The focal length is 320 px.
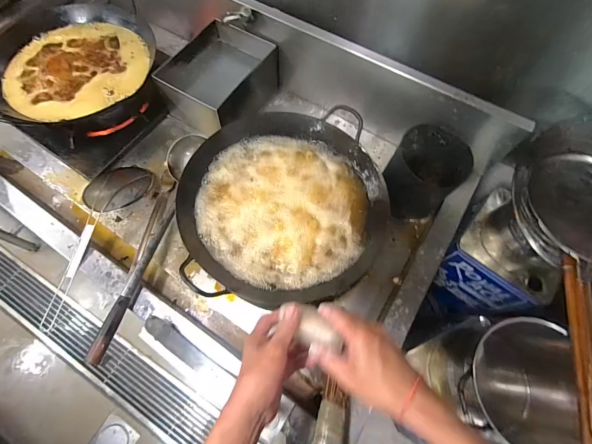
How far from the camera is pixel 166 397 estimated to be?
4.496 ft

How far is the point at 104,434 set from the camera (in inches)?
51.07

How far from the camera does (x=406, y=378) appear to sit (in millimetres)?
346

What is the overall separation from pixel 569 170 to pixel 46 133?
4.324 ft

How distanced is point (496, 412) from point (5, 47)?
5.071ft

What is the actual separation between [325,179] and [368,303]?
29.7cm

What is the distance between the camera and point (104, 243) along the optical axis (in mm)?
798

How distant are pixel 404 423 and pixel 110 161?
0.861 meters

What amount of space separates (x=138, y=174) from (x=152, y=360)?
0.962 meters

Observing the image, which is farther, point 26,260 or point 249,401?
point 26,260

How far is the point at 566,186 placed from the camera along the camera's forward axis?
29.85 inches

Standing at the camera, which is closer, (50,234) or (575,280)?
(575,280)

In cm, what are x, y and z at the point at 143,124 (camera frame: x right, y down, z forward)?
(-44.0, -28.1, 87.8)

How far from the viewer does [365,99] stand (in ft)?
2.894

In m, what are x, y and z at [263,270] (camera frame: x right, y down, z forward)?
(-0.066, 0.095, 0.645)

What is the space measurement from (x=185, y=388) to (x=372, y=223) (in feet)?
3.831

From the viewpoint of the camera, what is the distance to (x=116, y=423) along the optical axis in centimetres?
131.6

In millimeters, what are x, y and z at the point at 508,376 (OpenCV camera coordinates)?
(485, 350, 768)

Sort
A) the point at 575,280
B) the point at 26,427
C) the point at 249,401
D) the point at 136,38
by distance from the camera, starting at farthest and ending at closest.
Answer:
the point at 26,427 → the point at 136,38 → the point at 575,280 → the point at 249,401

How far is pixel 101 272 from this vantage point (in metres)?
0.691

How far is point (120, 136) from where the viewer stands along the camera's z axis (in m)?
0.869

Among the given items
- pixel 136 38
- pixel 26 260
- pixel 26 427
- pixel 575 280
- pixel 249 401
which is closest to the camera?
pixel 249 401

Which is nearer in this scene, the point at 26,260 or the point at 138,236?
the point at 138,236
